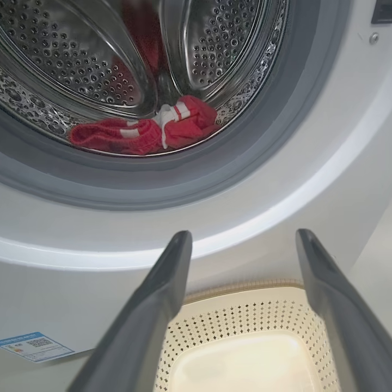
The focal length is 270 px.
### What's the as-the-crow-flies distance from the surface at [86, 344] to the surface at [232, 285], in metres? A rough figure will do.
Roughly 0.24 m.

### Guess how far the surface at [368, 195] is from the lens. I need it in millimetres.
That's 300 mm.

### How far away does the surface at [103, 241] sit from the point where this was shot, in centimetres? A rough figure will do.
It's 29 cm away.

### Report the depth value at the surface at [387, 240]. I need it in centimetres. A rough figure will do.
About 53 cm from the camera.

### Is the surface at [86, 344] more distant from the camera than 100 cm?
No

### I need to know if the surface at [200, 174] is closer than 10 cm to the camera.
No

